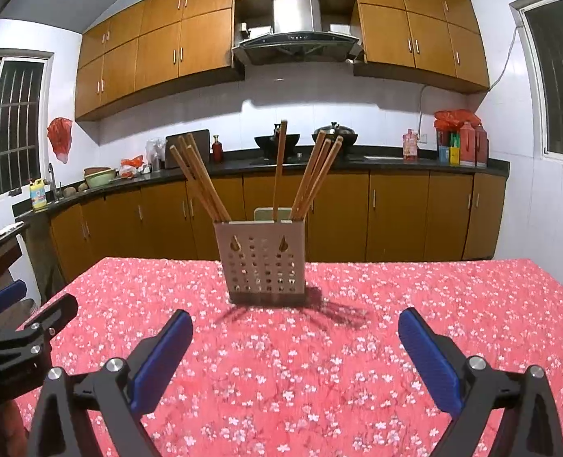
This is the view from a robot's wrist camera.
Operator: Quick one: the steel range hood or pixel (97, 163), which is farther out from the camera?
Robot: Pixel (97, 163).
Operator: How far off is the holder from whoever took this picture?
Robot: Approximately 36.7 cm.
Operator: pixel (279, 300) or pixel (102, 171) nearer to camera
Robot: Pixel (279, 300).
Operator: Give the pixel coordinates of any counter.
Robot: (440, 303)
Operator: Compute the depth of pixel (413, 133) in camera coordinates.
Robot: Approximately 171.6 cm.
